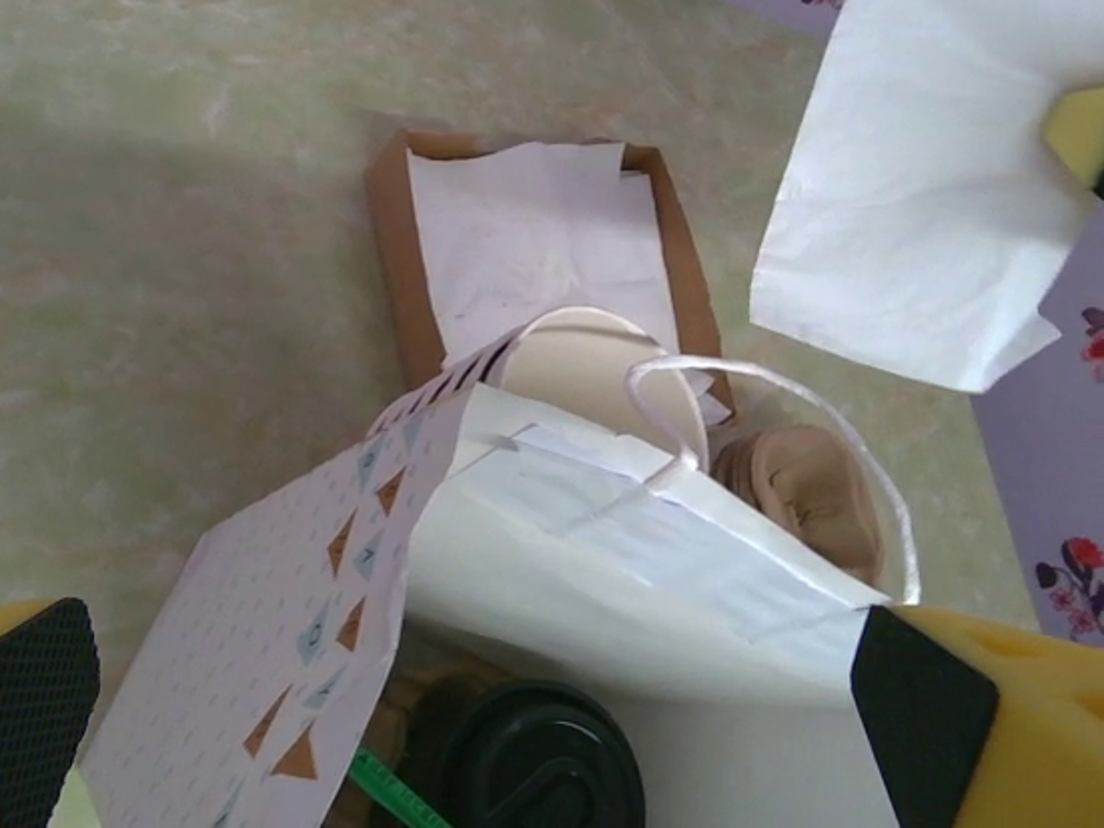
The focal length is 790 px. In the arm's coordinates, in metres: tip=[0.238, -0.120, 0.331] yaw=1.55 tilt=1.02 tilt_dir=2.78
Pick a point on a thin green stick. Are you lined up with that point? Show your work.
Thin green stick: at (387, 794)
Where the gripper would land if it went straight down: (178, 653)
Error right in the picture ≈ 0.080 m
Error up in the picture ≈ -0.043 m
Picture right, in the arm's axes = (cos(yaw), sin(yaw)) = (cos(1.55), sin(1.55)) = (0.021, 1.000)
Picture up, in the arm's axes = (-sin(yaw), cos(yaw)) = (-1.000, 0.021)
Move = error right × picture right + error up × picture up = 0.080 × (0.021, 1.000) + (-0.043) × (-1.000, 0.021) = (0.045, 0.079) m
New position = tip + move = (0.238, -0.120) + (0.045, 0.079) = (0.283, -0.041) m
Length of the move = √(0.045² + 0.079²) = 0.091 m
Lined up (within 0.02 m)? 0.091 ≥ 0.02, so no
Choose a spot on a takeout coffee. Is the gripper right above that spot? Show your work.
Takeout coffee: at (523, 770)
Where the gripper would land if it went straight down: (178, 653)
Error right in the picture ≈ 0.124 m
Error up in the picture ≈ -0.035 m
Picture right, in the arm's axes = (cos(yaw), sin(yaw)) = (cos(1.55), sin(1.55)) = (0.021, 1.000)
Picture up, in the arm's axes = (-sin(yaw), cos(yaw)) = (-1.000, 0.021)
Move = error right × picture right + error up × picture up = 0.124 × (0.021, 1.000) + (-0.035) × (-1.000, 0.021) = (0.038, 0.123) m
New position = tip + move = (0.238, -0.120) + (0.038, 0.123) = (0.276, 0.003) m
Length of the move = √(0.038² + 0.123²) = 0.129 m
Lined up (within 0.02 m)? 0.129 ≥ 0.02, so no
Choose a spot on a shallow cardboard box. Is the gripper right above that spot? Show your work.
Shallow cardboard box: at (387, 257)
Where the gripper would land if it went straight down: (178, 653)
Error right in the picture ≈ 0.101 m
Error up in the picture ≈ 0.231 m
Picture right, in the arm's axes = (cos(yaw), sin(yaw)) = (cos(1.55), sin(1.55)) = (0.021, 1.000)
Picture up, in the arm's axes = (-sin(yaw), cos(yaw)) = (-1.000, 0.021)
Move = error right × picture right + error up × picture up = 0.101 × (0.021, 1.000) + 0.231 × (-1.000, 0.021) = (-0.229, 0.106) m
New position = tip + move = (0.238, -0.120) + (-0.229, 0.106) = (0.009, -0.014) m
Length of the move = √((-0.229)² + 0.106²) = 0.252 m
Lined up (within 0.02 m)? 0.252 ≥ 0.02, so no
